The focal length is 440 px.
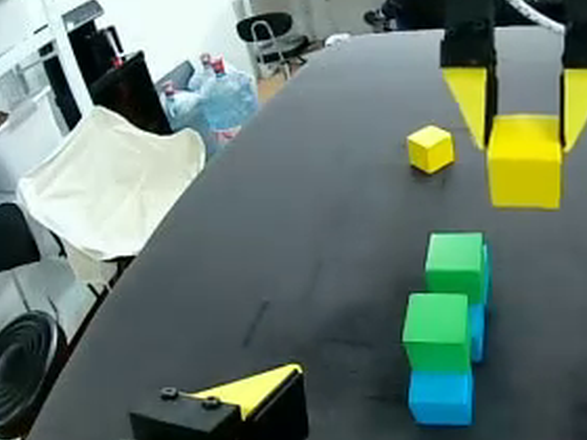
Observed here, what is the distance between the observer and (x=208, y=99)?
6.633 feet

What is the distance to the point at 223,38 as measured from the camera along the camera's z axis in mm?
2717

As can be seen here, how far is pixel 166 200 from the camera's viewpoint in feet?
4.437

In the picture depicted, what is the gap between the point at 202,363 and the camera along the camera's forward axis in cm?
31.4

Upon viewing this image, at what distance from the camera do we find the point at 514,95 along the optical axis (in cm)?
45.9

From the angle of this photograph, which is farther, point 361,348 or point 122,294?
point 122,294

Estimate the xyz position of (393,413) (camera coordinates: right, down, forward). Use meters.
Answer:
(0.051, 0.112, 0.235)

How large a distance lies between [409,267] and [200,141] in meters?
1.184

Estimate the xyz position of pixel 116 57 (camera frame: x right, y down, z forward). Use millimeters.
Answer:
(-838, -670, 1759)

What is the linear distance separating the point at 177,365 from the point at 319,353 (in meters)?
0.117

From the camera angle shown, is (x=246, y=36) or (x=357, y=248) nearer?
(x=357, y=248)

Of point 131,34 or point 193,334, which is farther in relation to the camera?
point 131,34

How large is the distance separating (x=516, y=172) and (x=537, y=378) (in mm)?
132

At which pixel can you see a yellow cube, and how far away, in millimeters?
(525, 162), 158 millimeters

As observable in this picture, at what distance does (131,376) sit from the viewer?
32.7 cm

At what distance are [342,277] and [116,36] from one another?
74.73 inches

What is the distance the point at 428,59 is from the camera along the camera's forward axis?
2.004ft

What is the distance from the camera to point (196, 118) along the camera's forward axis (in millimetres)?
2035
